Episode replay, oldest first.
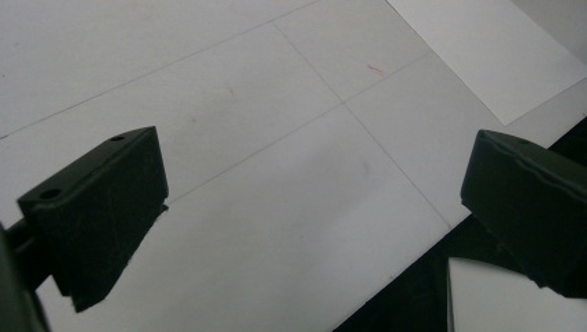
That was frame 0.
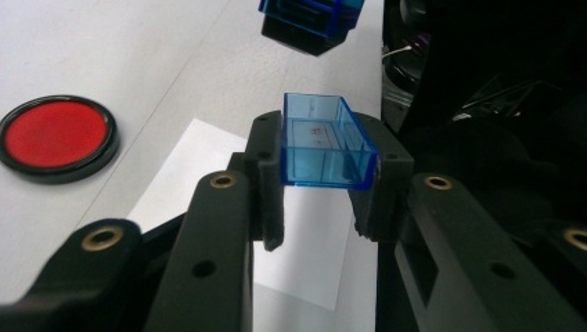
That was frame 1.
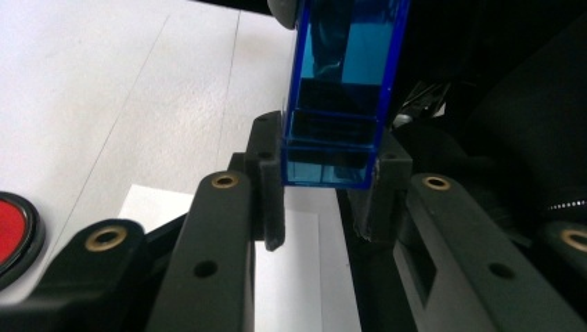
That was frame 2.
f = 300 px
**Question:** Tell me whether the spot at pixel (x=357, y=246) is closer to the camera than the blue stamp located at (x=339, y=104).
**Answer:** Nope

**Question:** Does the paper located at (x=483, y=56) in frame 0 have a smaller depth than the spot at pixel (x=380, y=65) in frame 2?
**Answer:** Nope

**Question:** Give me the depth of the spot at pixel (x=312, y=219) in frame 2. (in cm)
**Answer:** About 24.9 centimetres

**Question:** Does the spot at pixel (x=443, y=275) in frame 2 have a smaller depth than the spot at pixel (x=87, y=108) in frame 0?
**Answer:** Yep

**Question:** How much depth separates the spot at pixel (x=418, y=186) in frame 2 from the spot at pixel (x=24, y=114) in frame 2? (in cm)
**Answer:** About 16.4 centimetres

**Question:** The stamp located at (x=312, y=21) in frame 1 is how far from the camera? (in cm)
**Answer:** About 7.8 centimetres

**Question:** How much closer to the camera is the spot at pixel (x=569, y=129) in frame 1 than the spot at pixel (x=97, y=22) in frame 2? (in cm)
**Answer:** 9.2 centimetres

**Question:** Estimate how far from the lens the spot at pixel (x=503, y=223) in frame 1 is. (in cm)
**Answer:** About 25.8 centimetres

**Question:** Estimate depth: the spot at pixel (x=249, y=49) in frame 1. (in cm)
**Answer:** About 31.7 centimetres

